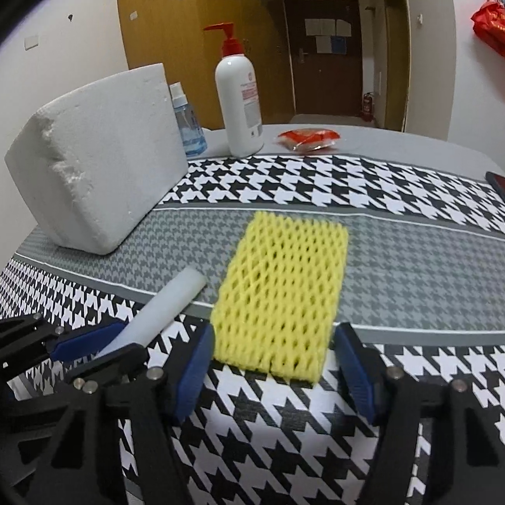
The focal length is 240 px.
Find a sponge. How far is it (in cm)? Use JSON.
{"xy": [274, 311], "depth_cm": 12.9}
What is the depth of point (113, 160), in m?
0.172
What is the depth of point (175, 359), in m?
0.084
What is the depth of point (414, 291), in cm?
13.8
